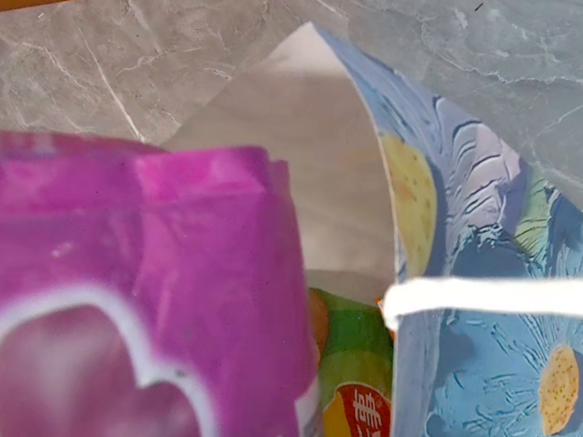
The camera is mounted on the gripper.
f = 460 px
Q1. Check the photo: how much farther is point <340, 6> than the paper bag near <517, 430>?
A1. 38 centimeters.

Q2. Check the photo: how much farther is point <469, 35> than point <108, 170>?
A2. 36 centimeters.

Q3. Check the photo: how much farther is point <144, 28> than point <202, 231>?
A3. 55 centimeters.

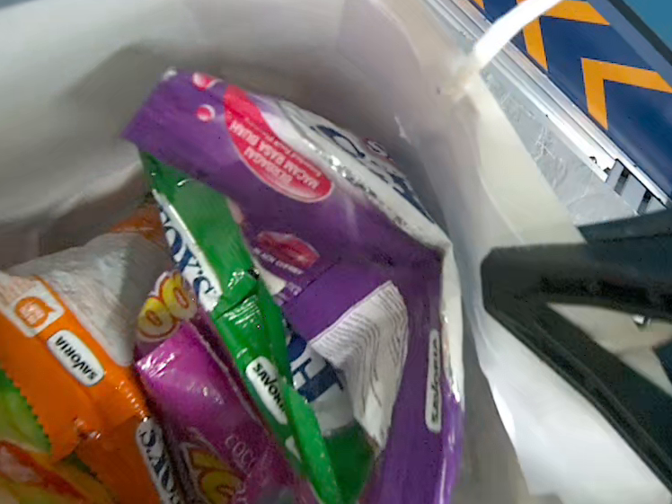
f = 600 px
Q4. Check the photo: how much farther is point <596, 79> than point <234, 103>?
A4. 36 centimeters.

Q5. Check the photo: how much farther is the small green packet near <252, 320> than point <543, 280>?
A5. 9 centimeters.

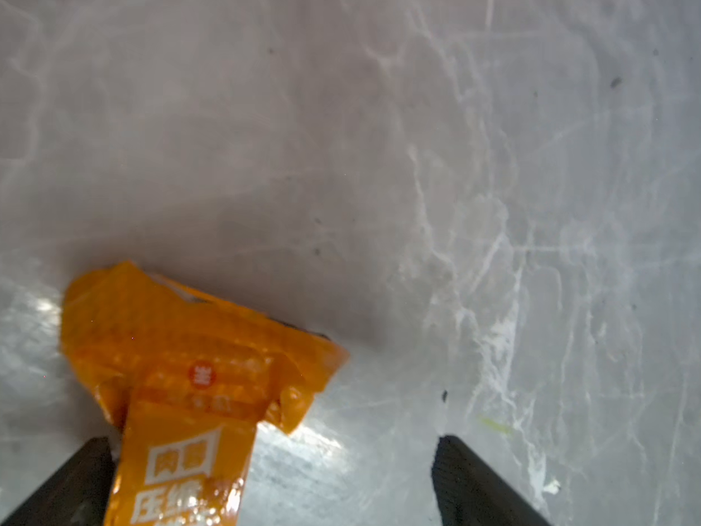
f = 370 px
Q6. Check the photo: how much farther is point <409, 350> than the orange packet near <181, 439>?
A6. 5 centimeters.

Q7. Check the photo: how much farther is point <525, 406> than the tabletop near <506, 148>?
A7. 3 centimeters.

